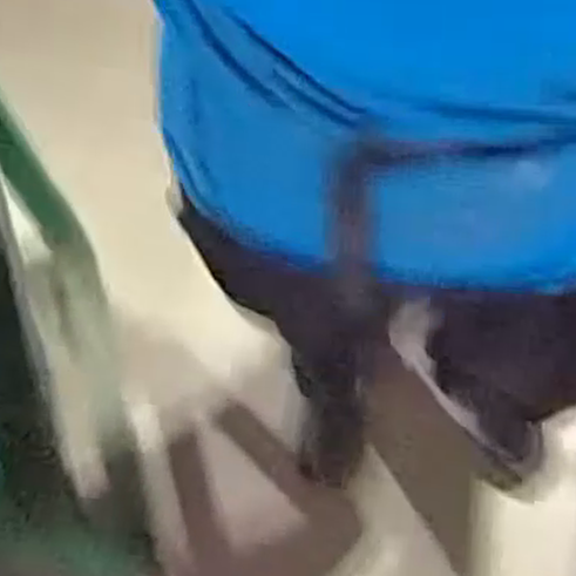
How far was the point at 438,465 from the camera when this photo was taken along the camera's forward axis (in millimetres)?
1441

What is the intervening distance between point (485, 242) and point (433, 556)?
37.86 inches

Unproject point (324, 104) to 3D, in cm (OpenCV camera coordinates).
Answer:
(1.8, -9.1, 45.1)

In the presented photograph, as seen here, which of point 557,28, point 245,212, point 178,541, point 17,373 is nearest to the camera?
point 557,28

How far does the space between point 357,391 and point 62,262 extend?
50.4cm

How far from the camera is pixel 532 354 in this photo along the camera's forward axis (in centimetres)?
80.8

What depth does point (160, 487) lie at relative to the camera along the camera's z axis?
54.41 inches

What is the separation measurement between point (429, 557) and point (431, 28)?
1.125 metres

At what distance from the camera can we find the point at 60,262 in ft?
4.367

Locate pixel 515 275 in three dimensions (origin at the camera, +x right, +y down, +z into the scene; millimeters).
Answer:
(147, -9, 600)

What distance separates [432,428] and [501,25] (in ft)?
3.625

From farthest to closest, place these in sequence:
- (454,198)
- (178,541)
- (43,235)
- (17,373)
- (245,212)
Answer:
(178,541)
(43,235)
(17,373)
(245,212)
(454,198)

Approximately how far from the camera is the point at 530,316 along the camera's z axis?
0.798 m

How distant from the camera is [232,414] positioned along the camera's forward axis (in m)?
1.455

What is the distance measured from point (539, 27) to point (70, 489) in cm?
55.0

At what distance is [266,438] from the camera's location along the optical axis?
1.442m

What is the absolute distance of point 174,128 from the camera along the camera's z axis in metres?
0.611

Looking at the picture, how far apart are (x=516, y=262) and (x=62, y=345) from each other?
0.845 meters

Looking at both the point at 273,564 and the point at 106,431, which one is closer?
the point at 106,431

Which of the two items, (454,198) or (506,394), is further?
(506,394)

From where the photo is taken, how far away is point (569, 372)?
795mm

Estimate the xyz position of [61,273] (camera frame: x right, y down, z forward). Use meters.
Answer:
(-0.330, -0.021, 1.329)
